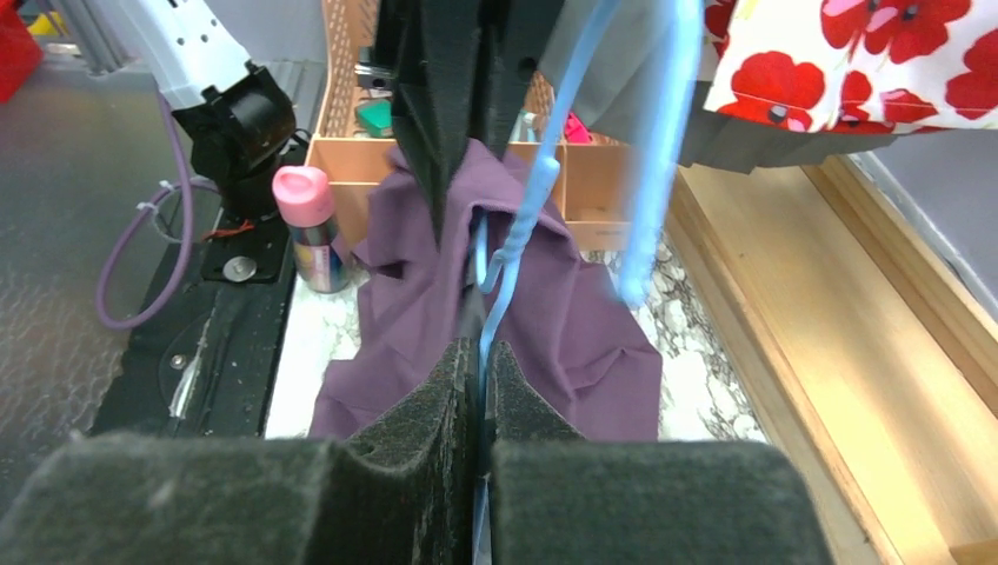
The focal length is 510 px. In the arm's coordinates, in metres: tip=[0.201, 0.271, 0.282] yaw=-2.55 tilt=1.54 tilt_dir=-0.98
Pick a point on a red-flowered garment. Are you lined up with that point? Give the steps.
Red-flowered garment: at (833, 65)
Going straight down, the gripper lands at: (459, 547)
Error right in the image ~ 0.188 m
Error up in the image ~ 0.189 m
Image right, in the arm's axes = (cos(yaw), sin(yaw)) = (cos(-2.55), sin(-2.55)) = (-0.830, -0.558)
Image up, in the arm's axes = (-sin(yaw), cos(yaw)) = (0.558, -0.830)
Move = error right * image right + error up * image up = 0.188 * (-0.830, -0.558) + 0.189 * (0.558, -0.830) = (-0.051, -0.262) m
Target = tip + move = (0.201, 0.271) + (-0.051, -0.262) = (0.150, 0.009) m
Distance to move = sqrt((-0.051)**2 + (-0.262)**2) = 0.267 m
Lined up (within 0.02 m)? 0.267 >= 0.02, so no
